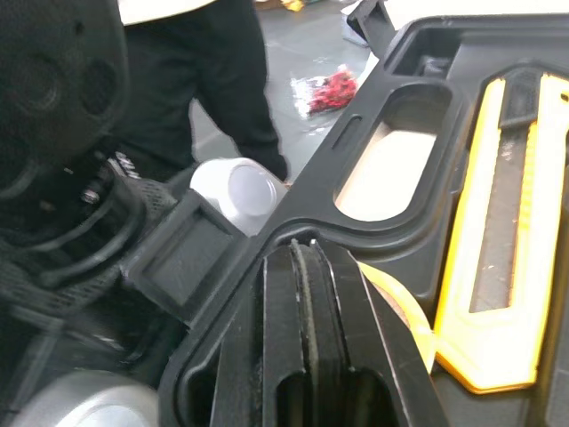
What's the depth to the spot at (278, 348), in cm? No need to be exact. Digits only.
6
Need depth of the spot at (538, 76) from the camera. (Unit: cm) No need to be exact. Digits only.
15
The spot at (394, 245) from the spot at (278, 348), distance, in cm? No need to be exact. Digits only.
7
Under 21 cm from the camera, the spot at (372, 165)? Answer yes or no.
yes
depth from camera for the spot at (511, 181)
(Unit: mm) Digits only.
120
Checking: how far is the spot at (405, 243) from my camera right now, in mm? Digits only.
112
